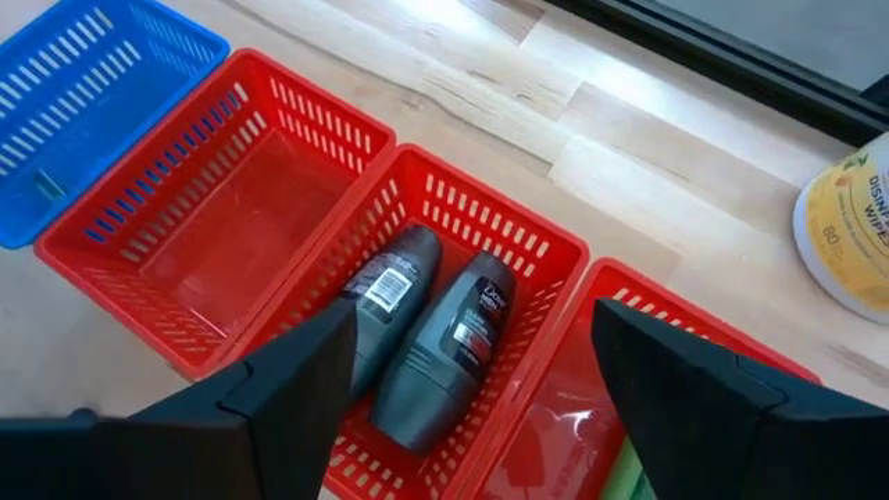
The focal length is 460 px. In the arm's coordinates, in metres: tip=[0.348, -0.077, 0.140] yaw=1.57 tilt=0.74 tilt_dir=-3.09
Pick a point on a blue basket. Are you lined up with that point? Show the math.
Blue basket: at (97, 97)
Spot straight below the gripper: (476, 377)
Offset right in the image ≈ -0.249 m
Offset up in the image ≈ 0.182 m
Image right, in the arm's axes = (cos(yaw), sin(yaw)) = (cos(1.57), sin(1.57)) = (0.001, 1.000)
Image up, in the arm's axes = (-sin(yaw), cos(yaw)) = (-1.000, 0.001)
Move = offset right × image right + offset up × image up = -0.249 × (0.001, 1.000) + 0.182 × (-1.000, 0.001) = (-0.182, -0.249) m
Goal = tip + move = (0.348, -0.077) + (-0.182, -0.249) = (0.166, -0.326) m
Distance to move = √((-0.182)² + (-0.249)²) = 0.308 m
Lined up (within 0.02 m)? 0.308 ≥ 0.02, so no
